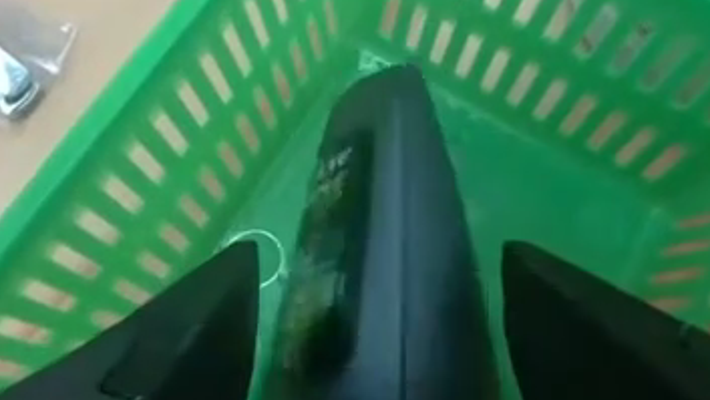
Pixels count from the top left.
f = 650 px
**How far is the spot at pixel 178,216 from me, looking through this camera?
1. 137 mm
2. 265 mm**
1

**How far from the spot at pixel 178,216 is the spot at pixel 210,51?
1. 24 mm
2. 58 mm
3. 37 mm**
3

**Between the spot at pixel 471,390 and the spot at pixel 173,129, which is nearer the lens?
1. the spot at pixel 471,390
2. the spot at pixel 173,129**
1

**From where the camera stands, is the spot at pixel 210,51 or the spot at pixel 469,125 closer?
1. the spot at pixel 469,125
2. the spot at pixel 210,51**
2

